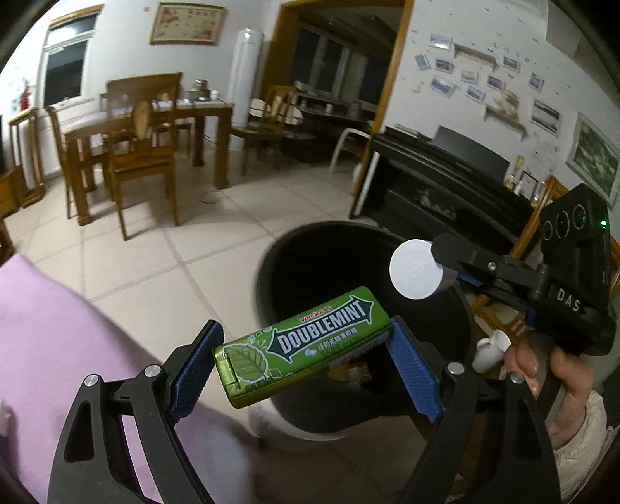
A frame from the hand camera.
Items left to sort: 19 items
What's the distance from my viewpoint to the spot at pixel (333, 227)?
~34.1 centimetres
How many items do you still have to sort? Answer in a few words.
19 items
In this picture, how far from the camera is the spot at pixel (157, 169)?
~121.1 centimetres
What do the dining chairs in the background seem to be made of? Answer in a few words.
Brown wood
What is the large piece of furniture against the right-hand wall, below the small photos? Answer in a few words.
A black piano
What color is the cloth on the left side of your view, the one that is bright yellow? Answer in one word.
Pink
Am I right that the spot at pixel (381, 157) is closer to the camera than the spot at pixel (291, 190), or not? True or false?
True
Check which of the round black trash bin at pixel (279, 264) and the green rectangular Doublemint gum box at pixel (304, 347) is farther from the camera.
The round black trash bin
